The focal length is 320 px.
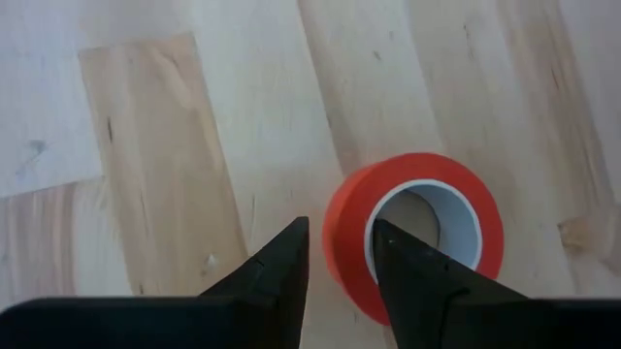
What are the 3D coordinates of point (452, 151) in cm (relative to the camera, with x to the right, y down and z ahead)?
(6.4, -1.2, 14.3)

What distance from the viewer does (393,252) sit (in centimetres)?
8.4

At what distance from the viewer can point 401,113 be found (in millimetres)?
141

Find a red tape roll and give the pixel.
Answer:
(417, 233)

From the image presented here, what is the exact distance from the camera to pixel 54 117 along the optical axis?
0.12m

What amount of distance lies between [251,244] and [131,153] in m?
0.06

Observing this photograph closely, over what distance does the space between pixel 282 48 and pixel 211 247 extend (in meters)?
0.09

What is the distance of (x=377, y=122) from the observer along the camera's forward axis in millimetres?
139

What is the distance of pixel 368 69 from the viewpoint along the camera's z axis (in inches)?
5.51

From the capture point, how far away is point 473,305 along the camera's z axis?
5.1 centimetres

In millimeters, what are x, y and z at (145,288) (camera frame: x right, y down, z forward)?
(-64, 42, 118)

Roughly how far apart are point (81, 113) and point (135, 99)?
2.0 centimetres

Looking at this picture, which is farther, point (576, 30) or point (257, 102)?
point (576, 30)

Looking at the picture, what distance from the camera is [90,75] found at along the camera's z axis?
12.1 cm

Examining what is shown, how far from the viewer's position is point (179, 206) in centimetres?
12.3

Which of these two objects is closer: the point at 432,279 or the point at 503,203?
the point at 432,279

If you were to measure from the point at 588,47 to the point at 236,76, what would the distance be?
0.584 ft

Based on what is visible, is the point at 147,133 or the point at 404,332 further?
the point at 147,133
